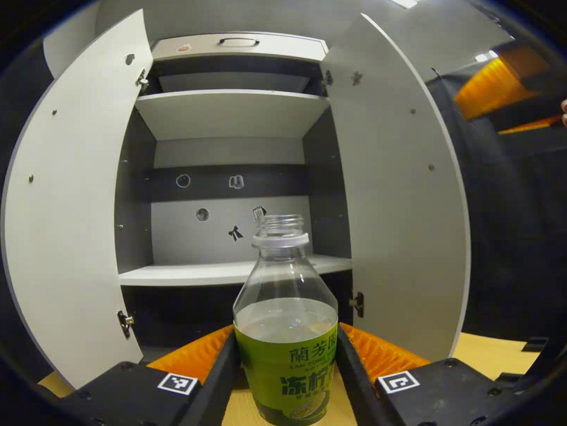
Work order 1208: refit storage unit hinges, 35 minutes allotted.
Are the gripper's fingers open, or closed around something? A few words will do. Closed around a bottle
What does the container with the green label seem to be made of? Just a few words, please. Clear plastic
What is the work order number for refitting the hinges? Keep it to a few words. Work order 1208
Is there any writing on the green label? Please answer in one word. Yes
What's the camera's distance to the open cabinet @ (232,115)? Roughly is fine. 56 cm
